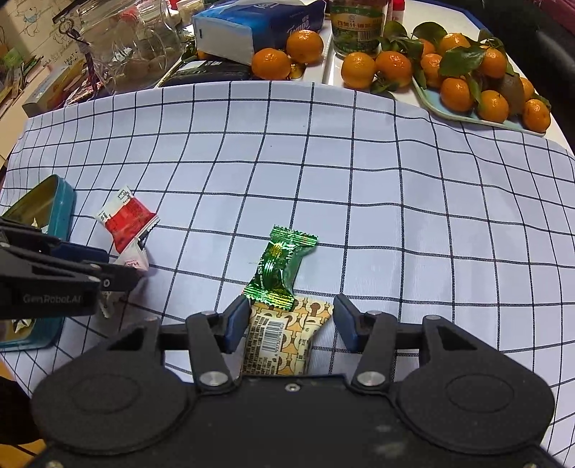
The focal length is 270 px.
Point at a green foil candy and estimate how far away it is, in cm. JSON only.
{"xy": [280, 266], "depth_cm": 16.9}
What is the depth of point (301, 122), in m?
0.241
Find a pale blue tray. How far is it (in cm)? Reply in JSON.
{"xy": [467, 119], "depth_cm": 21.8}
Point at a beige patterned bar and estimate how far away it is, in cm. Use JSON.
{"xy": [280, 341], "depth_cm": 13.5}
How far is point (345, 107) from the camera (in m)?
0.236
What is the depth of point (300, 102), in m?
0.237
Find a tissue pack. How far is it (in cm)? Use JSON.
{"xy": [251, 25], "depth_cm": 21.9}
